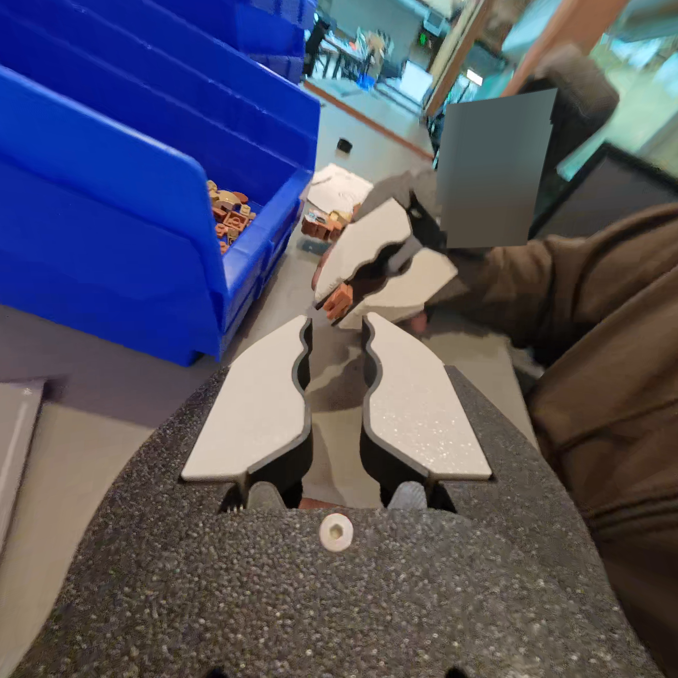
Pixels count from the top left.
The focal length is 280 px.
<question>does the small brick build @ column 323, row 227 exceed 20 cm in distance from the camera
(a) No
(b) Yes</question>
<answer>b</answer>
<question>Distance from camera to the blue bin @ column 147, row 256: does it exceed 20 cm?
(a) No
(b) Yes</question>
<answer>a</answer>
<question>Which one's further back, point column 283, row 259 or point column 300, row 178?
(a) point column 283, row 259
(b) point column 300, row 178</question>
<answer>a</answer>
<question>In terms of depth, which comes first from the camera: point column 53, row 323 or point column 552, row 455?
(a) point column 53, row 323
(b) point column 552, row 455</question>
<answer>a</answer>
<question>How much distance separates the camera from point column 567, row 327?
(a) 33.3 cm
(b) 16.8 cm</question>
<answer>a</answer>
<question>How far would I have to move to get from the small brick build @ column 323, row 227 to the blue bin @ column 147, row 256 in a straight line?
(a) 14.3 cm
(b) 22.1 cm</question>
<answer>b</answer>
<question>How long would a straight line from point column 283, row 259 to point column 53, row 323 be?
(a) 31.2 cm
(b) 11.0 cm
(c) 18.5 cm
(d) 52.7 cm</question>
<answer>c</answer>
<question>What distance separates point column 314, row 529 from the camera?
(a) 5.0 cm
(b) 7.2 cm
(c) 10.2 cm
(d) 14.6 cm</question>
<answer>a</answer>
